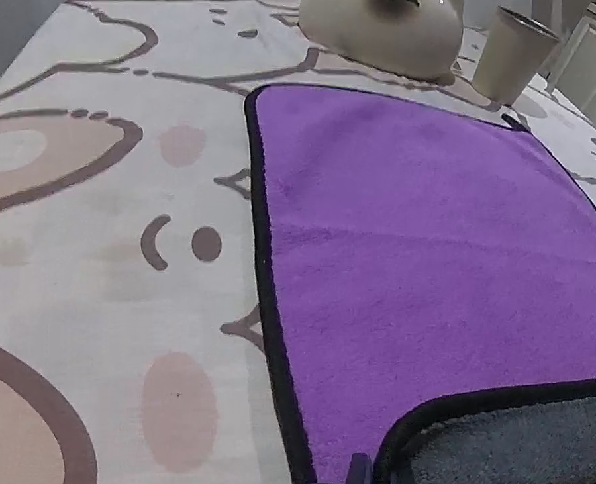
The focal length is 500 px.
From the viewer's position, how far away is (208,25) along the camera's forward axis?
0.481m

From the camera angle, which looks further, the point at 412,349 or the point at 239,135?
the point at 239,135

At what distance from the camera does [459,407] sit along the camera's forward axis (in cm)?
15.2

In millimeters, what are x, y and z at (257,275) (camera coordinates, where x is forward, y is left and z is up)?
(225, 18, -15)

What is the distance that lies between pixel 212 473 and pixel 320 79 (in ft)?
1.159

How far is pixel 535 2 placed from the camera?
837 millimetres

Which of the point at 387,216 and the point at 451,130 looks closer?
the point at 387,216

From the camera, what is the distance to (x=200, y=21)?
0.488 metres

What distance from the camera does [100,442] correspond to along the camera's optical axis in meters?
0.151

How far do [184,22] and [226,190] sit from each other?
0.306 m

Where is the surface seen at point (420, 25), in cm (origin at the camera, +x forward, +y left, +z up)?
(45.5, -11.1, 22.3)

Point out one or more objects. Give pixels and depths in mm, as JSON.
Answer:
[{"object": "purple towel", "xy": [423, 240], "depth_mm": 272}]

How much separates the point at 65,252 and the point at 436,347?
0.580 feet

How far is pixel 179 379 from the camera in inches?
6.97

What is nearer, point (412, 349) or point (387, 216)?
point (412, 349)

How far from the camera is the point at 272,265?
228mm

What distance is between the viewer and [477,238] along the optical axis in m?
0.287

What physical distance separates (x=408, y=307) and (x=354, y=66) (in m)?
0.322
